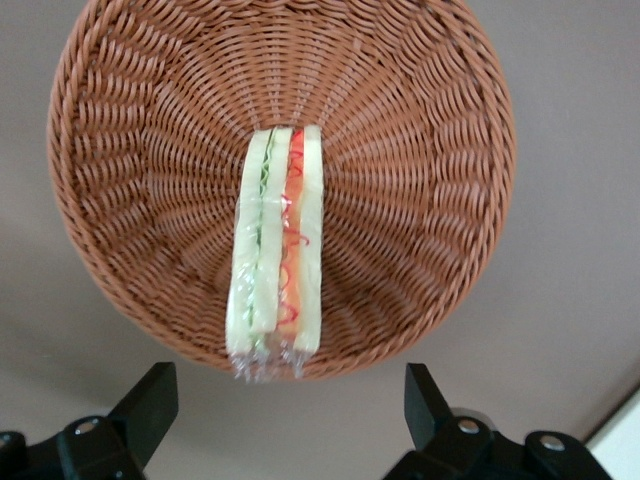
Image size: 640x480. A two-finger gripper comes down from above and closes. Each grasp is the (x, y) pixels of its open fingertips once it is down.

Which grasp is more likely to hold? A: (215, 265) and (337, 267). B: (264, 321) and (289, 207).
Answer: A

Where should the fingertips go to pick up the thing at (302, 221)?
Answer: [[217, 248], [338, 250]]

